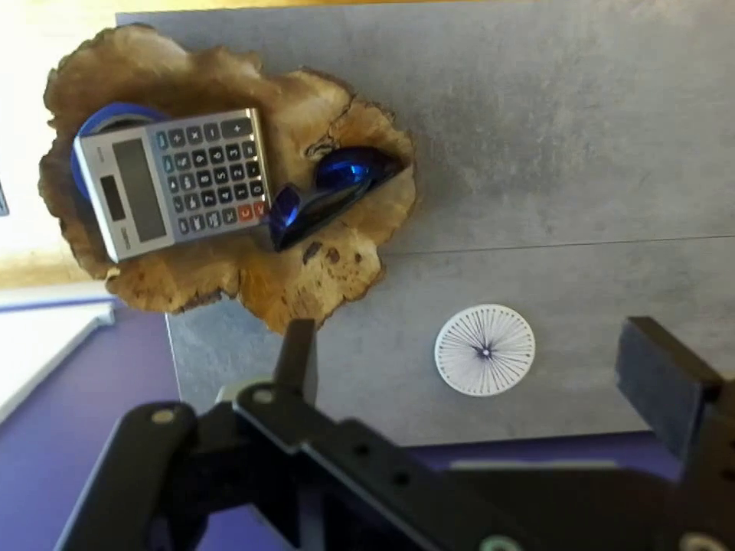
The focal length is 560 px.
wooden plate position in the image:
(292, 107)
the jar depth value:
not found
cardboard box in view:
no
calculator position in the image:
(170, 184)
